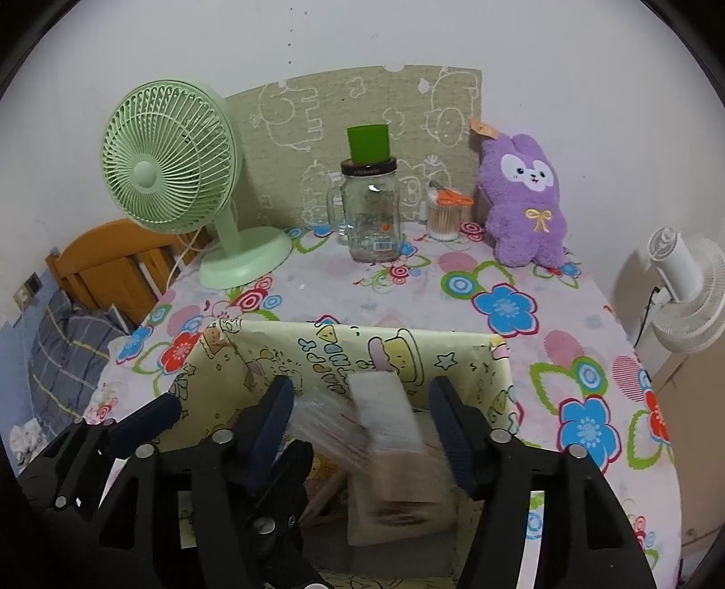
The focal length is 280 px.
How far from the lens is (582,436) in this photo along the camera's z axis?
0.168 meters

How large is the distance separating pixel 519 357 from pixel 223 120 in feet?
1.292

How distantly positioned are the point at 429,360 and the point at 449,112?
1.328ft

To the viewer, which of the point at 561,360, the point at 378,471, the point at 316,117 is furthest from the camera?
the point at 316,117

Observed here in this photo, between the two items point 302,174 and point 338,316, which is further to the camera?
point 302,174

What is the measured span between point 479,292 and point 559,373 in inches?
5.52

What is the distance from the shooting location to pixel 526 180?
31.2 cm

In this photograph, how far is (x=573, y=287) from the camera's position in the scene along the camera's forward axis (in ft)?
1.016

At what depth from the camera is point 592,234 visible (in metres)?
0.434

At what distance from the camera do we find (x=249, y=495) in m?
0.062

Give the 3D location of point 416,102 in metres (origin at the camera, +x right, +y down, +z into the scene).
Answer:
(0.087, -0.328, 0.344)

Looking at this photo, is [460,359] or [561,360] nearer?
[460,359]

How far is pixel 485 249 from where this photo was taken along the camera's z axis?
390 millimetres

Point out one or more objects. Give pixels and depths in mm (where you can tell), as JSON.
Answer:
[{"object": "green fan", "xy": [168, 159], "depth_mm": 216}, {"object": "glass mug", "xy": [372, 218]}, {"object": "purple plush", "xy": [526, 204], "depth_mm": 315}, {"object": "blurred tissue pack", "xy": [385, 426], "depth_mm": 136}, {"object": "swab jar", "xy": [444, 218], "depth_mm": 395}, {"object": "green cup", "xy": [368, 143], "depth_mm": 290}]

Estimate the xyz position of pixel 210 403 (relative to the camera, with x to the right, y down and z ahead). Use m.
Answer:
(-0.104, 0.064, 0.165)

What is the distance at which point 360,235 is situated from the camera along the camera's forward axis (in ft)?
1.180

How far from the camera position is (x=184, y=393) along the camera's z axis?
145mm

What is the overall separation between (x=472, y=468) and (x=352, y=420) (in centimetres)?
9.1
